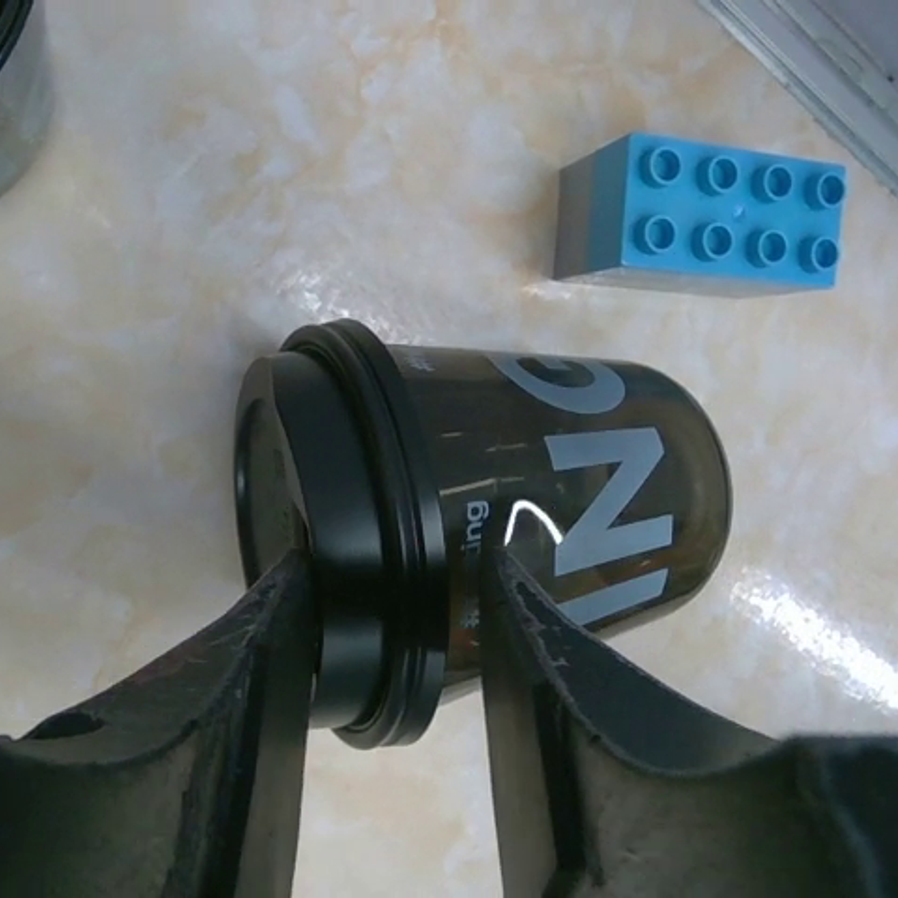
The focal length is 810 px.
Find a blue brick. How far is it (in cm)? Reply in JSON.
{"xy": [693, 216], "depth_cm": 20.0}
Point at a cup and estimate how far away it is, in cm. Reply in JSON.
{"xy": [423, 453], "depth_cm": 13.7}
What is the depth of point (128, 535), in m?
0.21
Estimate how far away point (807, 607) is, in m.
0.27
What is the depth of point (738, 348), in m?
0.25
